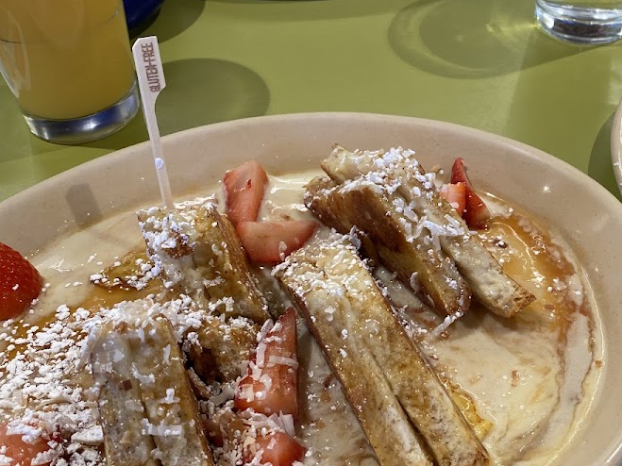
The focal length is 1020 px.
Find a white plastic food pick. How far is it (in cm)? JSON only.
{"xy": [149, 95], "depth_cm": 42.9}
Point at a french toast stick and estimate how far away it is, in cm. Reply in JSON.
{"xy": [353, 357], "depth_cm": 39.4}
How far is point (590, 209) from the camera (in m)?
0.455
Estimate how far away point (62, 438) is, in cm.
37.8
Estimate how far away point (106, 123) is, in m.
0.542
